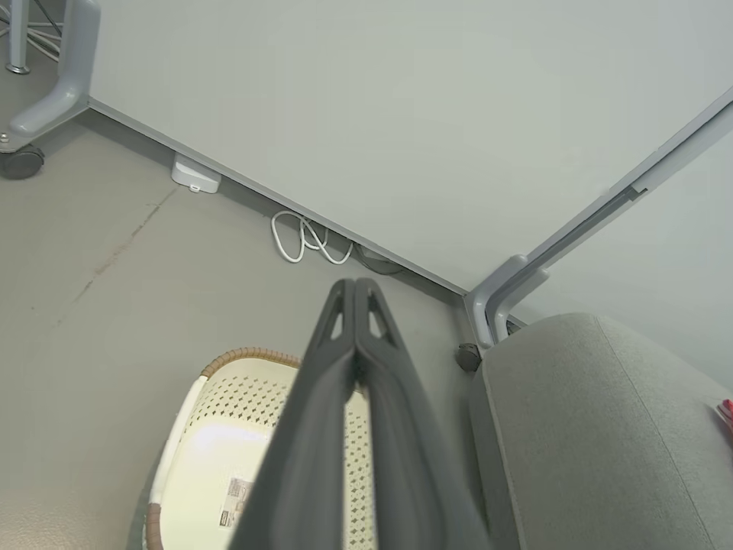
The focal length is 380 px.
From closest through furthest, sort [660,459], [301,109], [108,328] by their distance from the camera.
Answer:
[660,459], [108,328], [301,109]

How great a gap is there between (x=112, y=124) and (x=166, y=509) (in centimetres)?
73.4

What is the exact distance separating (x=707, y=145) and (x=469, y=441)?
2.400 ft

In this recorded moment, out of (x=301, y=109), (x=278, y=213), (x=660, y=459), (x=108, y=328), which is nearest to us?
(x=660, y=459)

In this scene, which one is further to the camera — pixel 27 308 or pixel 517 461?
pixel 517 461

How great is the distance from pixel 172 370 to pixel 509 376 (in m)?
0.54

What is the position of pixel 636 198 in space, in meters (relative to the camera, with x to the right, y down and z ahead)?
(0.563, -0.158, 0.758)

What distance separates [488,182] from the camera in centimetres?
74.6

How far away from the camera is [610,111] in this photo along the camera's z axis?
64.5 cm

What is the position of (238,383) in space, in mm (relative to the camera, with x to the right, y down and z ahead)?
(-154, 133, 456)

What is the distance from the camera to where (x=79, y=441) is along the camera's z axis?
0.42 metres

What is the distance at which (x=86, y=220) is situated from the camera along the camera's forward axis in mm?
588

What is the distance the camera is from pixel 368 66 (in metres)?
0.61

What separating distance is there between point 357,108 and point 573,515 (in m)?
0.68

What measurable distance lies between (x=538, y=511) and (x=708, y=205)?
2.390ft

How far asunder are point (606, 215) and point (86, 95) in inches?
41.44

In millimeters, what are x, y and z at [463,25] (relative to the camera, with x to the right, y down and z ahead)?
(152, -389, 563)

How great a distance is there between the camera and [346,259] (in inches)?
34.91

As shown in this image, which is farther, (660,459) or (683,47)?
(683,47)

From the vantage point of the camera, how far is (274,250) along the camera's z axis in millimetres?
780

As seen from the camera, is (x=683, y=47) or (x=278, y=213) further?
(x=278, y=213)

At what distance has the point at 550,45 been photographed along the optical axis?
577mm

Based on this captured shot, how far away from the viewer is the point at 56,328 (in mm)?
472
